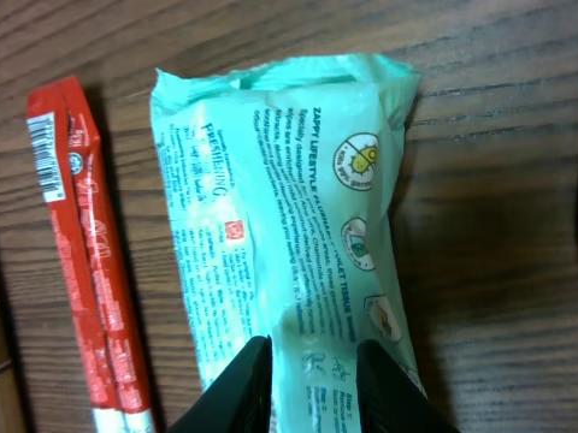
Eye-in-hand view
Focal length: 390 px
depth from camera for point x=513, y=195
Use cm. About 10.2 cm.
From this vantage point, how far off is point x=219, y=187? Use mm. About 111 mm.
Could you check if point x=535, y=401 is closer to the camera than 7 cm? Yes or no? No.
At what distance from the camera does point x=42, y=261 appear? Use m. About 0.171 m.
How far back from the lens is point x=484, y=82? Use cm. About 10.1 cm.
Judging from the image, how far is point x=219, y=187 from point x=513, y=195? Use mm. About 81 mm.
